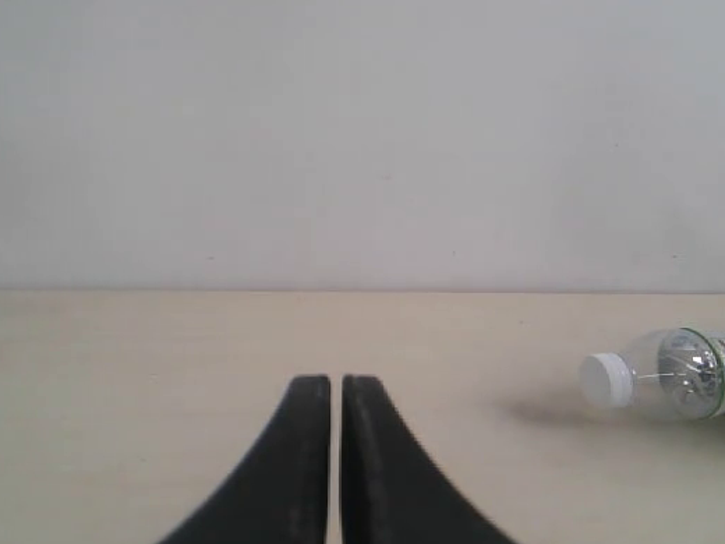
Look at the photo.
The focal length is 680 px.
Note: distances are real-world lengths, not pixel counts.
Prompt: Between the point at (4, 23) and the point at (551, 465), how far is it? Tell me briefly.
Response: Around 0.570 m.

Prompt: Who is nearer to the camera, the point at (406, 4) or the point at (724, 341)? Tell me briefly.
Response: Closer: the point at (724, 341)

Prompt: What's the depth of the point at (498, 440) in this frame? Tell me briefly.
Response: Depth: 0.506 m.

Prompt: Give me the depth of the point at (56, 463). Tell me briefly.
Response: Close to 0.448 m.

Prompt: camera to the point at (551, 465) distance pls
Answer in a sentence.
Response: The depth is 0.486 m.

